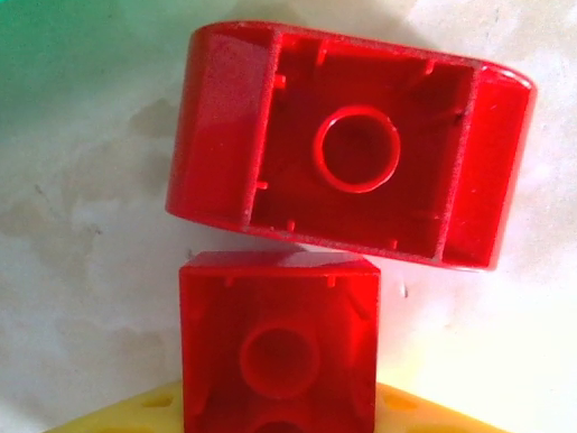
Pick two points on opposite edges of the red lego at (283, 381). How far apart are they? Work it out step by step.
Real size ≈ 3.0 cm
Opposite edges: (184, 381), (374, 381)
Size in pixels = 374 - 184 = 190 px
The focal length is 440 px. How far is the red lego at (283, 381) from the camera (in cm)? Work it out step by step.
Depth = focal length · real size / size in pixels = 440 · 3.0 / 190 = 6.9 cm
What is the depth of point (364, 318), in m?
0.068
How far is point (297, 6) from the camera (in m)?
0.086
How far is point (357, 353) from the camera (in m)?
0.069
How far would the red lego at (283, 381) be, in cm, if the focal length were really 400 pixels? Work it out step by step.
Depth = focal length · real size / size in pixels = 400 · 3.0 / 190 = 6.3 cm
